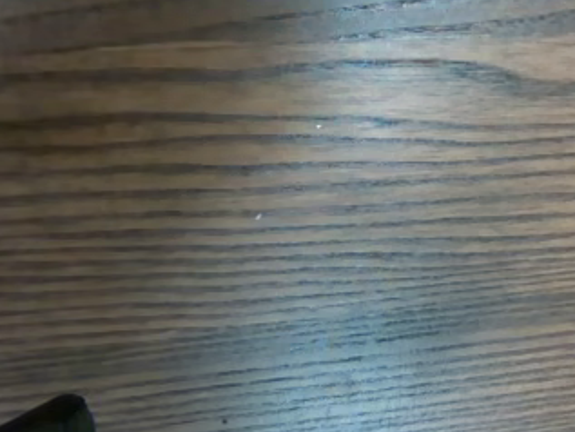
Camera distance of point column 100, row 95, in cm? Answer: That's 14.3cm.
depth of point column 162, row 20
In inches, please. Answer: Looks like 5.4in.
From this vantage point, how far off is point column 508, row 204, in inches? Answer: I'd estimate 6.0in.
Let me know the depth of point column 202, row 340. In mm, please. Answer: 162mm from the camera.
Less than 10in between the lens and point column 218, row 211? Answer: yep
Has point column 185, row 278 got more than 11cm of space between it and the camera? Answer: yep
